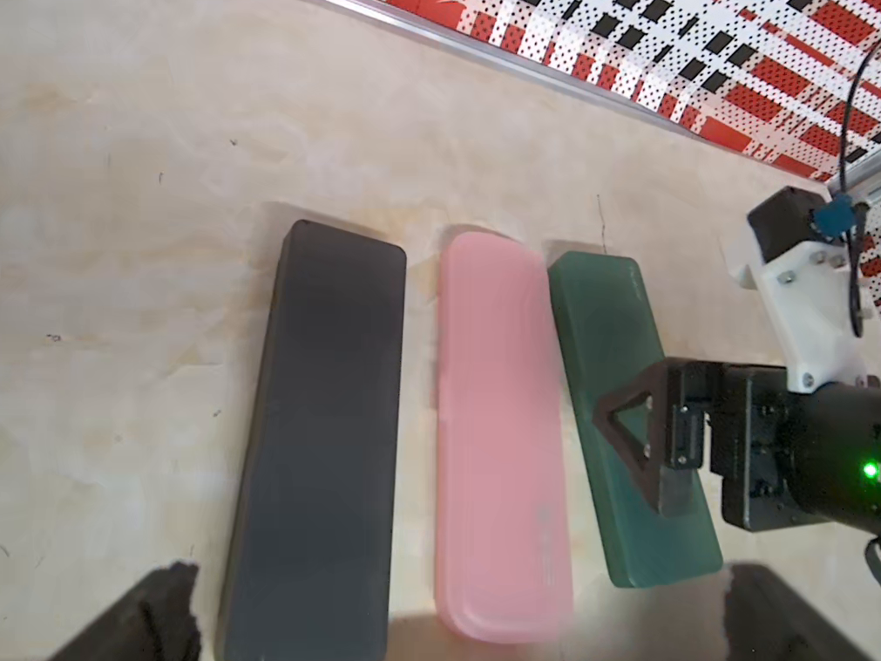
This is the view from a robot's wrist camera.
Q1. In this image, is the pink case seen at (501, 513) less than 50 centimetres from the tips of the fingers?
A1. yes

